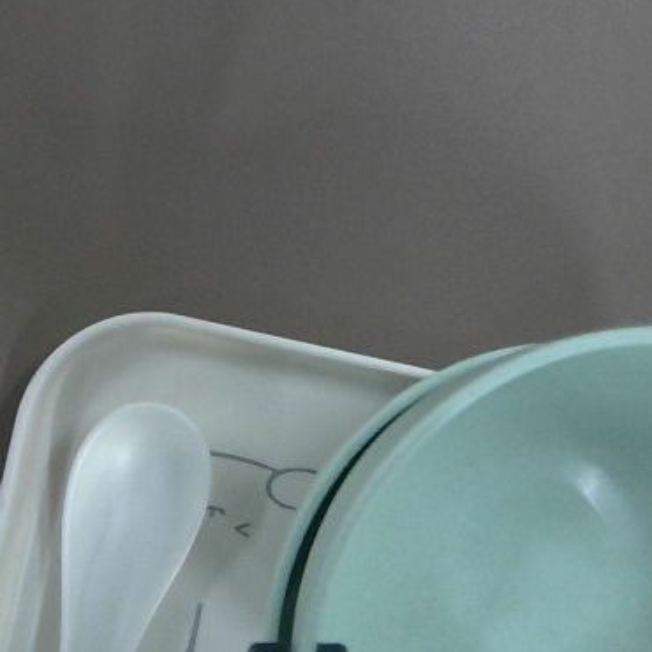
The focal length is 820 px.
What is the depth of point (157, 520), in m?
0.212
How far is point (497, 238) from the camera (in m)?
0.236
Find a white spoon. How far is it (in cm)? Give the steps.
Location: (136, 499)
Endpoints: (62, 530), (190, 544)
Span in the image = sqrt((190 - 62)**2 + (544 - 530)**2) = 129 px
Actual span ~ 3.3 cm
Depth = focal length * actual span / span in the image = 820 * 3.3 / 129 = 21.0 cm
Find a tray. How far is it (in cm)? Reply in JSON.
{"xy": [272, 402], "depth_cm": 22.8}
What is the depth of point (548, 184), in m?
0.238
